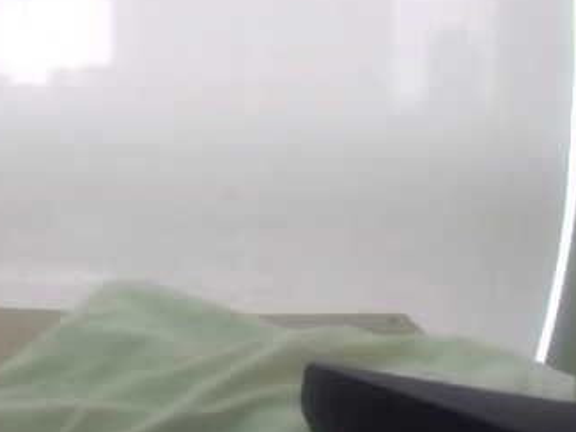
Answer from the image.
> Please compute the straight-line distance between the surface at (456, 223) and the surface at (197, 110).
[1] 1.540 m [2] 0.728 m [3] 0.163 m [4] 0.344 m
4
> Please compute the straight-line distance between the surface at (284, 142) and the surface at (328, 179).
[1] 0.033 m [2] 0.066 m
2
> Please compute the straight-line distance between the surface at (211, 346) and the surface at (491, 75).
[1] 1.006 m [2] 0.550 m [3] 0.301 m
2
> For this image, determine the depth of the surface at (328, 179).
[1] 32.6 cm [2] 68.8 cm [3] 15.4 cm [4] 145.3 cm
2
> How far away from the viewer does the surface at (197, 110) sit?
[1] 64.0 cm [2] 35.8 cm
1
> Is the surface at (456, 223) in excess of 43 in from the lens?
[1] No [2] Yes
1
